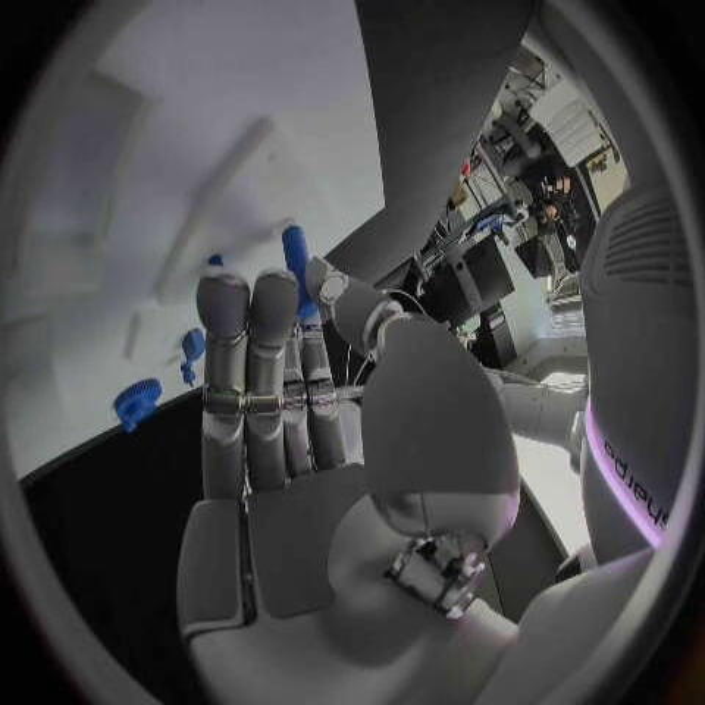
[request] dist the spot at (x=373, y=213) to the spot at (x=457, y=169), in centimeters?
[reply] 13.1 cm
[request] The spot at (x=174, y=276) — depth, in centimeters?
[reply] 8.9 cm
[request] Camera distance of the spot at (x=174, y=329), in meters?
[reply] 0.129 m
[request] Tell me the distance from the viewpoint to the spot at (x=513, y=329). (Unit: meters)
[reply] 2.418 m
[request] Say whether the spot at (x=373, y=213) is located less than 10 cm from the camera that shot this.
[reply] no
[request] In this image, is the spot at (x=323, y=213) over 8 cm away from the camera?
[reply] yes
